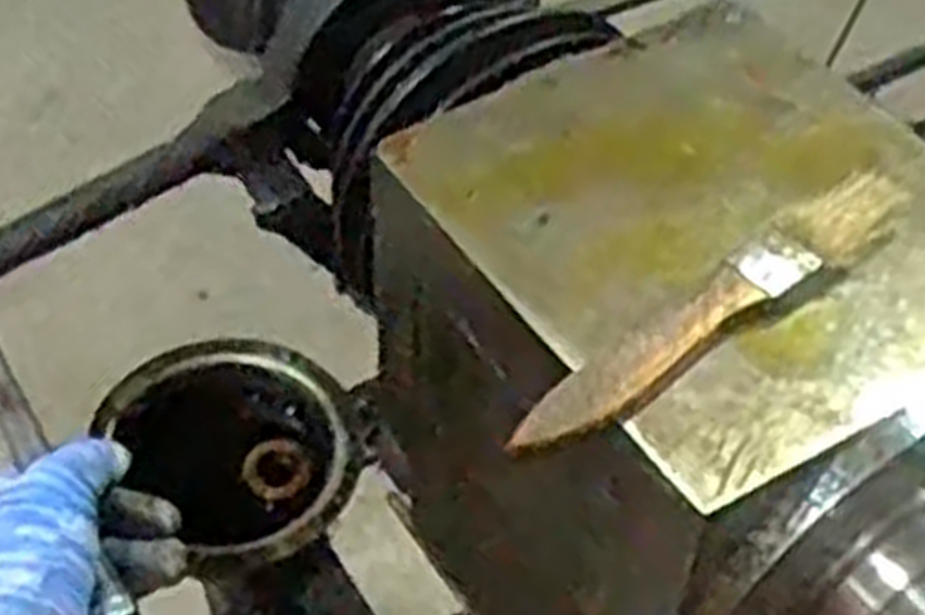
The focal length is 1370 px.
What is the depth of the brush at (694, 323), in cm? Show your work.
Opposite edges: (519, 454), (884, 174)
True size parallel to the image plane ≈ 13.4 cm
Size in pixels = √((884 - 519)² + (454 - 174)²) = 460 px
Distance from the camera = focal length · true size / size in pixels = 1370 · 13.4 / 460 = 39.9 cm
